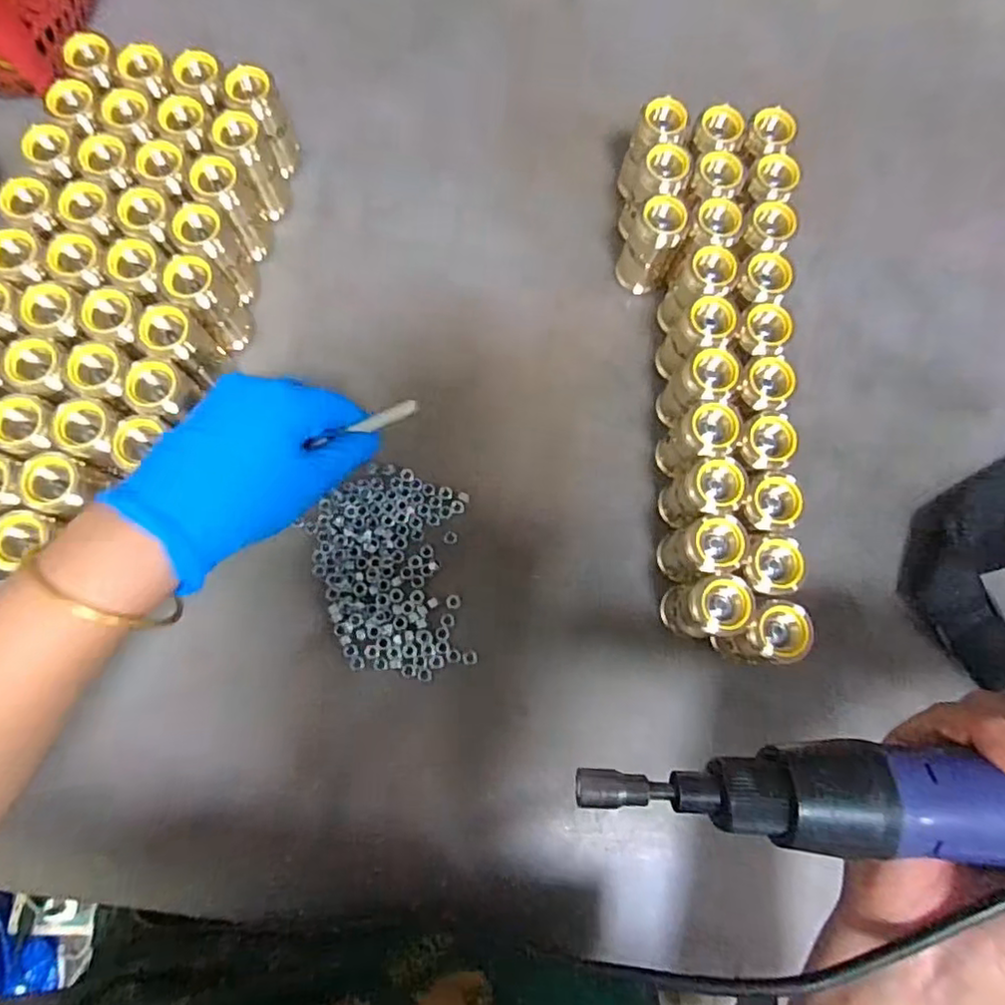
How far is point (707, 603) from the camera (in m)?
0.330
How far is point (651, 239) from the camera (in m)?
0.387
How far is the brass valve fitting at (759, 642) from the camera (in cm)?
34.9
